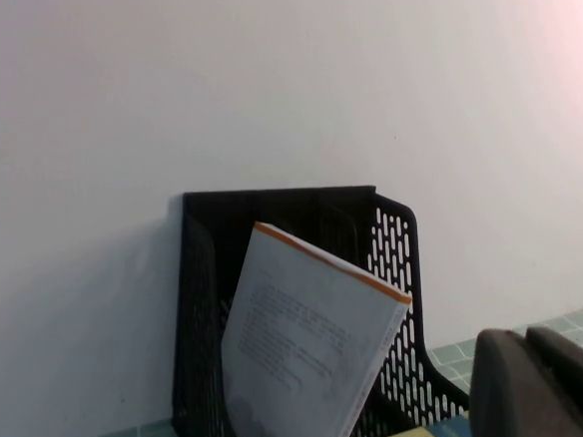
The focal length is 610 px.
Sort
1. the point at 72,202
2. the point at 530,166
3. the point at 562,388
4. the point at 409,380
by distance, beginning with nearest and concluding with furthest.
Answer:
the point at 562,388 → the point at 72,202 → the point at 409,380 → the point at 530,166

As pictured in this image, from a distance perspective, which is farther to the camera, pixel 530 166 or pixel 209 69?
pixel 530 166

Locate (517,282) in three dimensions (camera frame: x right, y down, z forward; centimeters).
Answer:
(36.6, 10.5, 99.1)

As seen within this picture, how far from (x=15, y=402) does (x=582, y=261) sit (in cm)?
90.6

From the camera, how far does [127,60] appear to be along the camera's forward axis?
57.6 cm

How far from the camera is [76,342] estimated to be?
64.2 centimetres

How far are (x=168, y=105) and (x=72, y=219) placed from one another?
0.483 ft

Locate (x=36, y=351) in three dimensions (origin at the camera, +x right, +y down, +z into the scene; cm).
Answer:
(-25.9, 13.6, 62.2)

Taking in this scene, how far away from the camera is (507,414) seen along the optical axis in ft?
0.288

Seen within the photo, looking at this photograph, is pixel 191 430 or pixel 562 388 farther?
pixel 191 430

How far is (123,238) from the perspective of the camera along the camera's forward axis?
62.9 cm

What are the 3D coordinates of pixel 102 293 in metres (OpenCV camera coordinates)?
(-0.198, 0.079, 0.638)

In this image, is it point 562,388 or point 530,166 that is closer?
point 562,388

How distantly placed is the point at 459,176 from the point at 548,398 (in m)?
0.787

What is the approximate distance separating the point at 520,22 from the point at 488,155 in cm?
17.8

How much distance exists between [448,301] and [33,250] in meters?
0.595

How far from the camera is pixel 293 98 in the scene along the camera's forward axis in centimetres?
67.6

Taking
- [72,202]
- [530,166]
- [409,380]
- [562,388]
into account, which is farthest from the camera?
[530,166]

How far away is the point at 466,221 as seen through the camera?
2.894ft

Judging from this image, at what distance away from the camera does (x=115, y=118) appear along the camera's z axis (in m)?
0.588

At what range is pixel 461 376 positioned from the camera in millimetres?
851

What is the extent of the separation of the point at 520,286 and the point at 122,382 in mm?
649

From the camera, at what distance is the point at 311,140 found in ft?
2.315
